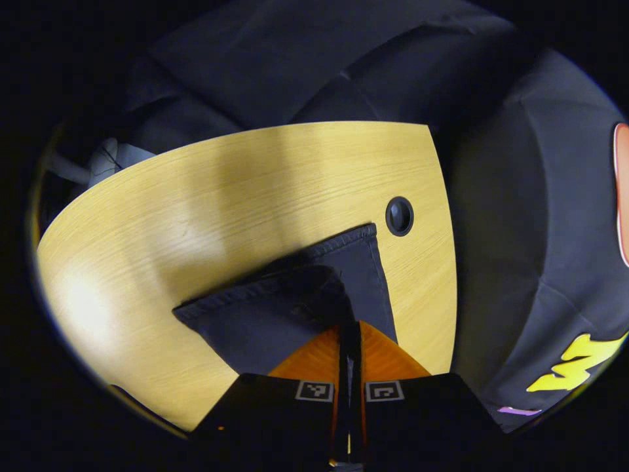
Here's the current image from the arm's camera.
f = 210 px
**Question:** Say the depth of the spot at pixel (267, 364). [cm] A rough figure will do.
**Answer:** Looks like 18 centimeters.

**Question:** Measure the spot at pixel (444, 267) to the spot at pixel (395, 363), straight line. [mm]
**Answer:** Roughly 332 millimeters.

